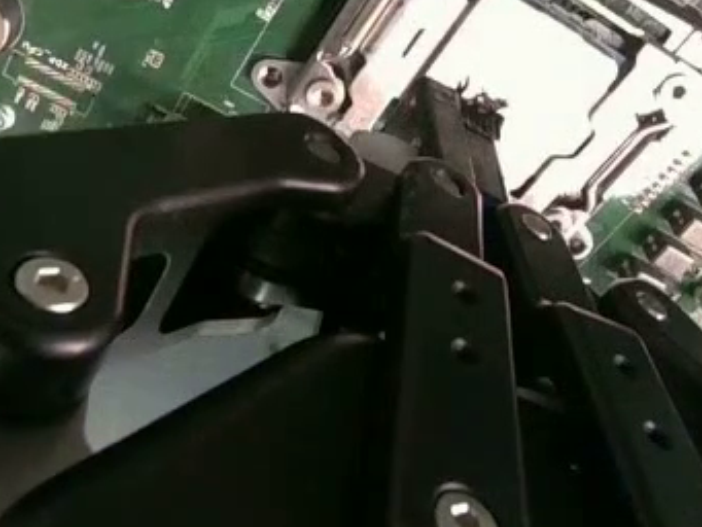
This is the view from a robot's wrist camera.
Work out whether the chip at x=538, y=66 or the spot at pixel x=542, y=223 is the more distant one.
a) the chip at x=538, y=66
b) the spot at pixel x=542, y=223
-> a
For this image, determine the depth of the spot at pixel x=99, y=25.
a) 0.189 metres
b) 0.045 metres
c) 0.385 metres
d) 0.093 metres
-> a
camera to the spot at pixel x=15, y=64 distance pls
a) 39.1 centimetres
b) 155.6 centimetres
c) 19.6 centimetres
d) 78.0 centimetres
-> c
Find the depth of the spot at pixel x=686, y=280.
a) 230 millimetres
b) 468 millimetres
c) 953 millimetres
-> a
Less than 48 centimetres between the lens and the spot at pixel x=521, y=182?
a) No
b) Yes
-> b
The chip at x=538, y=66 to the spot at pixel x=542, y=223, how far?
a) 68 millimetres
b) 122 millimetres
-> a
